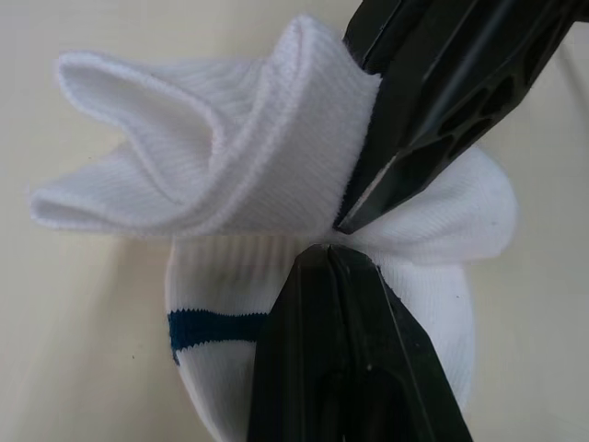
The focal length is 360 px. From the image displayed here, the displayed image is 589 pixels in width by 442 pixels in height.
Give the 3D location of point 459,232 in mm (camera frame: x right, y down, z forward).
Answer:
(43, 3, 95)

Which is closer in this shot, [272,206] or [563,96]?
[272,206]

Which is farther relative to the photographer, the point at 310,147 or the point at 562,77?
the point at 562,77

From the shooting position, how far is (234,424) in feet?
0.24

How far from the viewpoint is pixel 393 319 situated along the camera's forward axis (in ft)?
0.21

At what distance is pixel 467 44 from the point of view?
61 mm

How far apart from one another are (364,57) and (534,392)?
0.10 meters

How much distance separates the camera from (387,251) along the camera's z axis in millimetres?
96

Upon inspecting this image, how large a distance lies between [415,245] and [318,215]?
3.0 centimetres

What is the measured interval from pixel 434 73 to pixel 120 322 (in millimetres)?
107

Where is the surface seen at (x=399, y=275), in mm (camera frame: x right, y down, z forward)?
(28, 15, 96)

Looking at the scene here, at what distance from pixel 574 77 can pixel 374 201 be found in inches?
6.73

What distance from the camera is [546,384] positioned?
104mm

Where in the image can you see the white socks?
(276, 184)

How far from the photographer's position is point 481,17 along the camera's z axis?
60 millimetres

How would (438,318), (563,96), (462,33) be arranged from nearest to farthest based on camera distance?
(462,33)
(438,318)
(563,96)

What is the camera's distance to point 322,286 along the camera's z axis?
0.07m

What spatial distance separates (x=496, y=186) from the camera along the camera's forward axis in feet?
0.32
